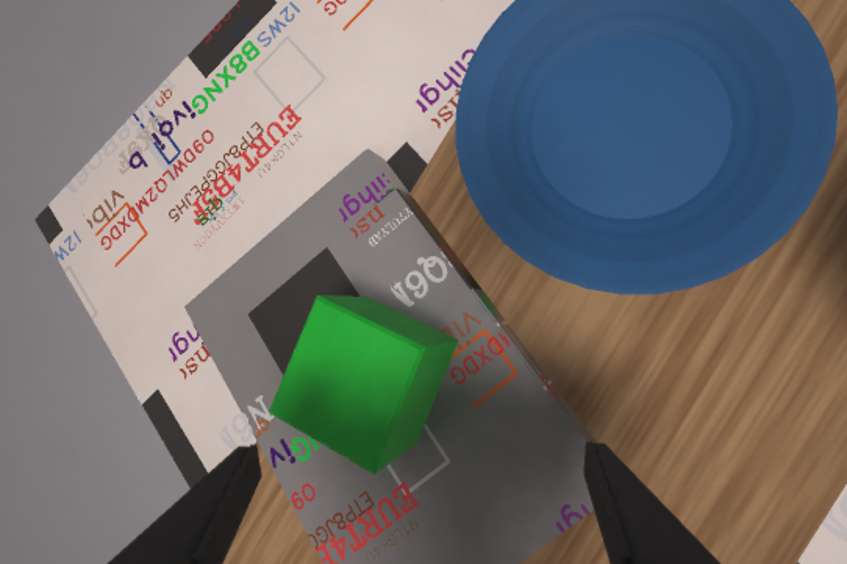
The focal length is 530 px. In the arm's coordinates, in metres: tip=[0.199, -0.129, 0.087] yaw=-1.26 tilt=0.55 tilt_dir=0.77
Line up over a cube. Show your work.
Cube: at (363, 378)
Going straight down, the gripper lands at: (495, 397)
Offset right in the picture ~ -0.039 m
Offset up in the picture ~ 0.013 m
Picture right, in the arm's axes = (cos(yaw), sin(yaw)) = (cos(-1.26), sin(-1.26)) = (0.306, -0.952)
Picture up, in the arm's axes = (-sin(yaw), cos(yaw)) = (0.952, 0.306)
Move = offset right * picture right + offset up * picture up = -0.039 * (0.306, -0.952) + 0.013 * (0.952, 0.306) = (0.000, 0.041) m
Goal = tip + move = (0.199, -0.129) + (0.000, 0.041) = (0.199, -0.088) m
Length of the move = sqrt(0.000**2 + 0.041**2) = 0.041 m
Lined up to begin with (within 0.02 m)? 0.041 >= 0.02, so no
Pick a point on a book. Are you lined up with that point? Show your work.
Book: at (477, 425)
Going straight down, the gripper lands at: (495, 397)
Offset right in the picture ~ -0.008 m
Offset up in the picture ~ -0.012 m
Picture right, in the arm's axes = (cos(yaw), sin(yaw)) = (cos(-1.26), sin(-1.26)) = (0.306, -0.952)
Picture up, in the arm's axes = (-sin(yaw), cos(yaw)) = (0.952, 0.306)
Move = offset right * picture right + offset up * picture up = -0.008 * (0.306, -0.952) + (-0.012) * (0.952, 0.306) = (-0.014, 0.004) m
Goal = tip + move = (0.199, -0.129) + (-0.014, 0.004) = (0.185, -0.125) m
Length of the move = sqrt((-0.014)**2 + 0.004**2) = 0.015 m
Lined up (within 0.02 m)? 0.015 < 0.02, so yes
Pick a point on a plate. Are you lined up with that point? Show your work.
Plate: at (646, 121)
Going straight down, the gripper lands at: (495, 397)
Offset right in the picture ~ 0.069 m
Offset up in the picture ~ 0.121 m
Picture right, in the arm's axes = (cos(yaw), sin(yaw)) = (cos(-1.26), sin(-1.26)) = (0.306, -0.952)
Picture up, in the arm's axes = (-sin(yaw), cos(yaw)) = (0.952, 0.306)
Move = offset right * picture right + offset up * picture up = 0.069 * (0.306, -0.952) + 0.121 * (0.952, 0.306) = (0.136, -0.029) m
Goal = tip + move = (0.199, -0.129) + (0.136, -0.029) = (0.335, -0.158) m
Length of the move = sqrt(0.136**2 + (-0.029)**2) = 0.139 m
Lined up (within 0.02 m)? 0.139 >= 0.02, so no
